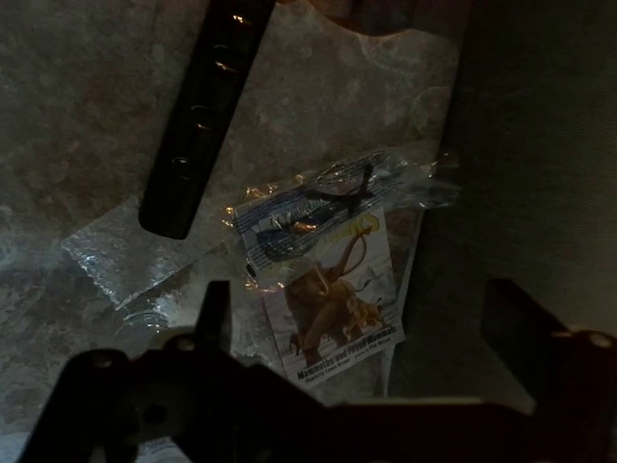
Comparing how far the remote located at (208, 119) and the mammoth booklet located at (336, 301) are from the camera, the nearer is the remote.
The surface at (266, 289) has a depth from the camera of 44.6 cm.
Measured from the camera, the surface at (286, 339) is 50.5 cm away.
The depth of the surface at (481, 373) is 50.2 cm.
In this image, the depth of the surface at (91, 128) is roughly 37.2 cm.
